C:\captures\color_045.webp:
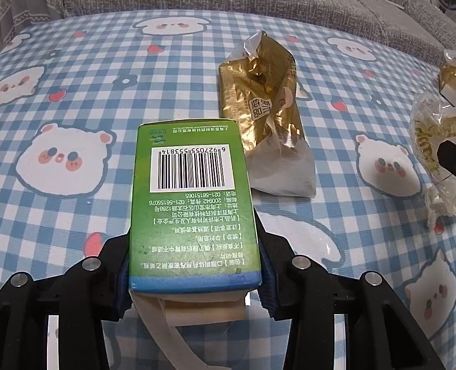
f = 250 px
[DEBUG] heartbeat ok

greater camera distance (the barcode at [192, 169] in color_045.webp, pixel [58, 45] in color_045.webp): Pixel [58, 45] in color_045.webp.
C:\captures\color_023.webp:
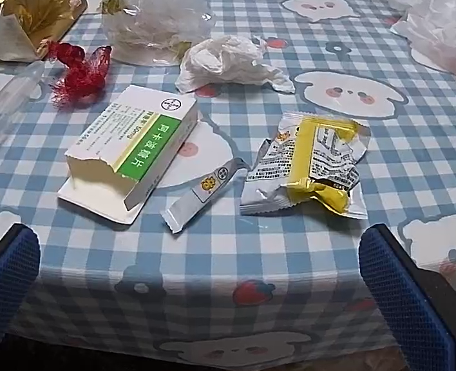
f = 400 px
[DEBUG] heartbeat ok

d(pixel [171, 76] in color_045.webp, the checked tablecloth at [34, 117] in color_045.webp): 167mm.
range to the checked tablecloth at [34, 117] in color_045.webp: 209mm.
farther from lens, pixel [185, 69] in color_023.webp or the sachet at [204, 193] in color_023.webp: Pixel [185, 69] in color_023.webp.
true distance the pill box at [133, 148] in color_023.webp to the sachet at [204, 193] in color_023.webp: 57mm.
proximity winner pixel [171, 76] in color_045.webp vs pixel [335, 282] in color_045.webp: Pixel [335, 282] in color_045.webp.
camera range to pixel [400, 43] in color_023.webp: 423mm.
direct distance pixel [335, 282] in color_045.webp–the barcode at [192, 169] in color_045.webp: 69mm.
